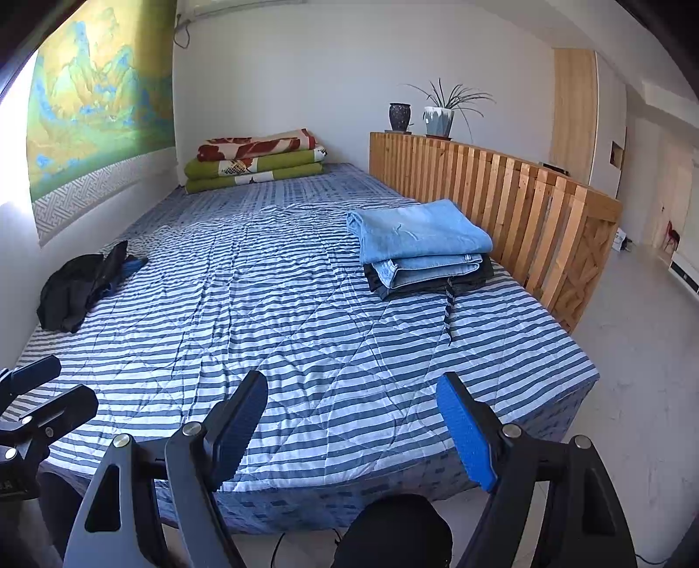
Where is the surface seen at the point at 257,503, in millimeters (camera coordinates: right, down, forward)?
(-97, 211, 214)

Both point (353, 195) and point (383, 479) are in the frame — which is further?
point (353, 195)

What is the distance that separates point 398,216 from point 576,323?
59.2 centimetres

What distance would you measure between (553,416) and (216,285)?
644 millimetres

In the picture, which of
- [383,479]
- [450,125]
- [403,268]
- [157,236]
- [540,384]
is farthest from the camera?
[450,125]

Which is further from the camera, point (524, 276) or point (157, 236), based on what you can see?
point (157, 236)

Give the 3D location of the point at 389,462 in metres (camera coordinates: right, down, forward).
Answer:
(0.039, 0.159, 0.235)

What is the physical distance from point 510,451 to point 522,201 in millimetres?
631

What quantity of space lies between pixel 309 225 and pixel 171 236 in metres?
0.493

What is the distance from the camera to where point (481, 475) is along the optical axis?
2.58 inches

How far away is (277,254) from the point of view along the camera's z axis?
599 mm

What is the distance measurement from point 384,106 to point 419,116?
0.304 metres

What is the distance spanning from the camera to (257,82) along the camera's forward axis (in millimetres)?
1332

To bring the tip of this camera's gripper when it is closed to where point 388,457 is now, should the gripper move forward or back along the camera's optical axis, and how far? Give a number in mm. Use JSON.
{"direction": "forward", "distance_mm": 110}

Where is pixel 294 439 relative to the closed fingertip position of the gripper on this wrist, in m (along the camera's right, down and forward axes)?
(-0.059, 0.104, 0.121)

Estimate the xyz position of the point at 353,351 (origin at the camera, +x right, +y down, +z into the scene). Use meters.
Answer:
(0.004, 0.065, 0.358)

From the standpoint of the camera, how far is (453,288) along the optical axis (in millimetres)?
465

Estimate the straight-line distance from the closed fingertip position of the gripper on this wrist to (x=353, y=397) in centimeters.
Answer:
18.4

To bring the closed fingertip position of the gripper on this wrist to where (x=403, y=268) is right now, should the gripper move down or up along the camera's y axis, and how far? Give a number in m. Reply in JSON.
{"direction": "up", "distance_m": 0.090}

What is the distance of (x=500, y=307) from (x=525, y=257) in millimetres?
217

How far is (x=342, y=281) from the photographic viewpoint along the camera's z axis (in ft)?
1.651

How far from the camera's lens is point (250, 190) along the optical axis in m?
1.246

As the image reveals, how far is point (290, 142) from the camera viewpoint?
4.432ft

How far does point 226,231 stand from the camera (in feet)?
2.430

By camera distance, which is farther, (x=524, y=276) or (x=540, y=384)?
(x=524, y=276)

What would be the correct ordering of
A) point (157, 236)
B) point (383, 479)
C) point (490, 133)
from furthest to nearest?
point (490, 133) > point (157, 236) > point (383, 479)

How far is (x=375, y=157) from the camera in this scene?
1437mm
